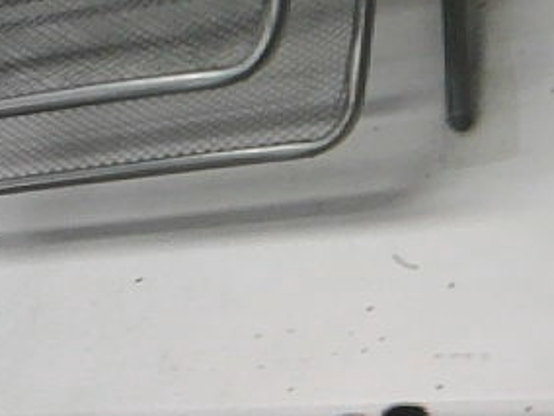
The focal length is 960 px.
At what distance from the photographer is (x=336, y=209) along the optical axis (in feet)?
1.249

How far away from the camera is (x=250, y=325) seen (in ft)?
1.235

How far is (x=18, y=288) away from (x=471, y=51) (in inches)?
8.80

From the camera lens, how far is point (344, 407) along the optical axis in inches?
13.62

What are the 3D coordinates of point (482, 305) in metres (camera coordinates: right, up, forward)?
(0.073, -0.035, 0.336)

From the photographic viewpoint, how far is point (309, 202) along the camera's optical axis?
15.27 inches

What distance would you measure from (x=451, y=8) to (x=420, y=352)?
0.138 metres

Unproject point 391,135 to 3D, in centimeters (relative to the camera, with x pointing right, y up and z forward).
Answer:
(4.6, 2.9, 38.3)

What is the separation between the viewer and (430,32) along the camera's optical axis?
0.394m

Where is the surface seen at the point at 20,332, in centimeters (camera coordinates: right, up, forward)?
(-11.0, -5.4, 42.9)

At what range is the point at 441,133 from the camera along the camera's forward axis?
0.373m

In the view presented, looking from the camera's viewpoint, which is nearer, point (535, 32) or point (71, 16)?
point (535, 32)

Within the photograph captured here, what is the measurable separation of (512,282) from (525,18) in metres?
0.111

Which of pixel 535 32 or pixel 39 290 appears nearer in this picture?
pixel 535 32

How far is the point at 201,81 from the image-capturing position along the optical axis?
297mm

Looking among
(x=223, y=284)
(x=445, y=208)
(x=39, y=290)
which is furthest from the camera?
(x=39, y=290)

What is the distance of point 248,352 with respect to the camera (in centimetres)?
37.2

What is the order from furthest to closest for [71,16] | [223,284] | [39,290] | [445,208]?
[71,16] > [39,290] > [223,284] > [445,208]

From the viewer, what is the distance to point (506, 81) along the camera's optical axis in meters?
0.369

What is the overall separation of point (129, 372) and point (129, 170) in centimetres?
8.2

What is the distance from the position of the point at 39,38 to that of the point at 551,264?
11.18 inches

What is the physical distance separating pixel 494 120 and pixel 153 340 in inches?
6.38
